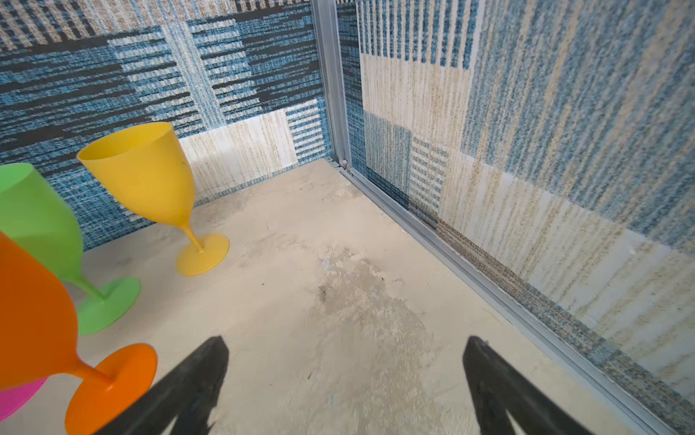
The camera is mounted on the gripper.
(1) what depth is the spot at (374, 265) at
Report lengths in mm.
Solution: 312 mm
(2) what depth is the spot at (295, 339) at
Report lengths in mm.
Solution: 254 mm
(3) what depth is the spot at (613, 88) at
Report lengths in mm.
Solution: 166 mm
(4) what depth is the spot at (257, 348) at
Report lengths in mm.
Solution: 252 mm
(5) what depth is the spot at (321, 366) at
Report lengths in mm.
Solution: 233 mm
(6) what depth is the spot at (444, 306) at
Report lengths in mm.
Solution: 262 mm
